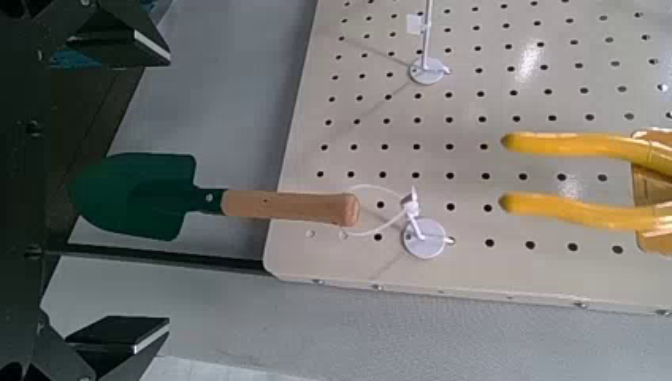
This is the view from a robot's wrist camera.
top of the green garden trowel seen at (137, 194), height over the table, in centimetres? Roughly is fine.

12 cm

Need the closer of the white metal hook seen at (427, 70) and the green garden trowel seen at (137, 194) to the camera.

the green garden trowel

